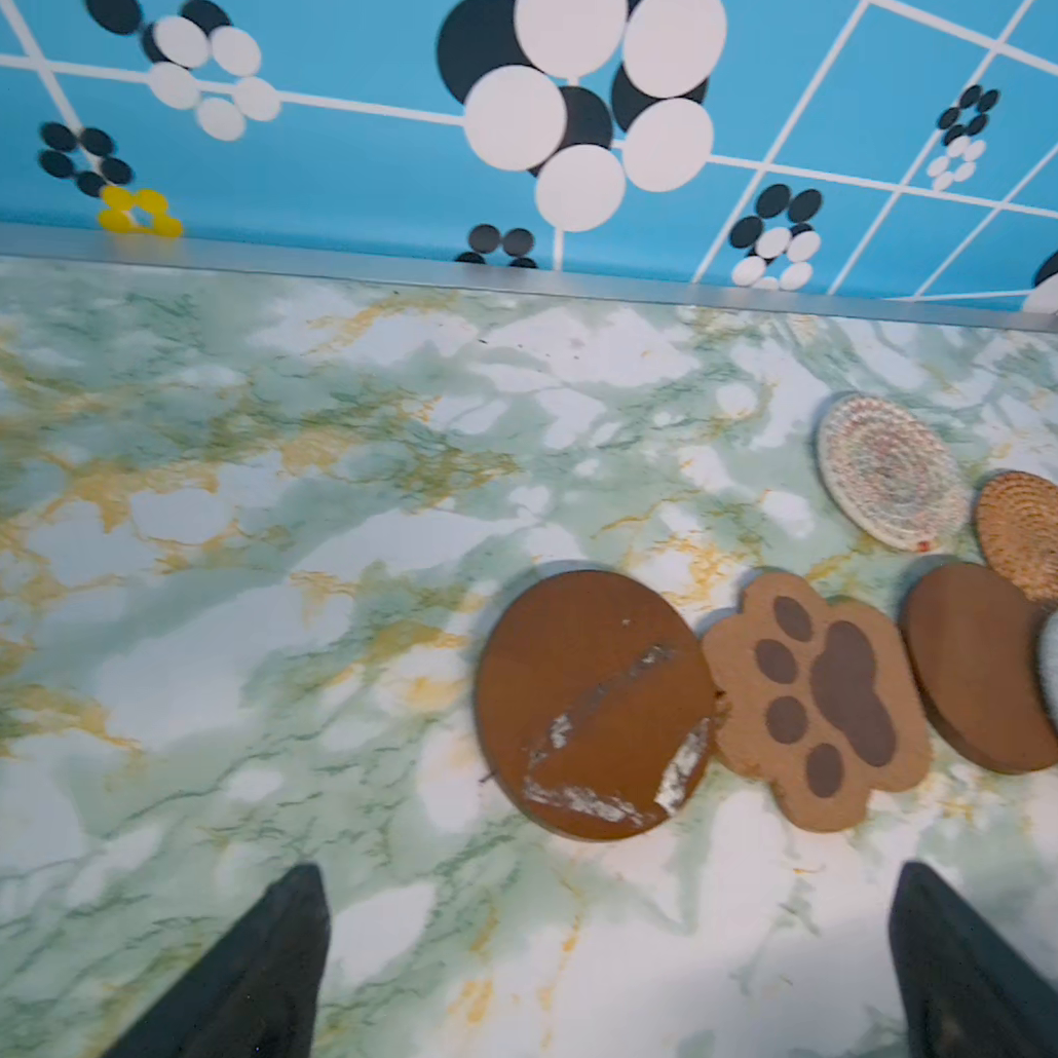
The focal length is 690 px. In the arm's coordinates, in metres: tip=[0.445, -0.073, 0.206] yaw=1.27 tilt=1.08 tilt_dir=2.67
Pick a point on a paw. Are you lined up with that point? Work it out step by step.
Paw: pixel (817, 701)
Spot straight below the gripper: (437, 962)
Offset right in the image ≈ 0.172 m
Offset up in the image ≈ 0.104 m
Image right, in the arm's axes = (cos(yaw), sin(yaw)) = (cos(1.27), sin(1.27)) = (0.296, 0.955)
Image up, in the arm's axes = (-sin(yaw), cos(yaw)) = (-0.955, 0.296)
Move = offset right × image right + offset up × image up = 0.172 × (0.296, 0.955) + 0.104 × (-0.955, 0.296) = (-0.048, 0.195) m
Target = tip + move = (0.445, -0.073) + (-0.048, 0.195) = (0.397, 0.122) m
Distance to move = √((-0.048)² + 0.195²) = 0.201 m
Lined up (within 0.02 m)? 0.201 ≥ 0.02, so no
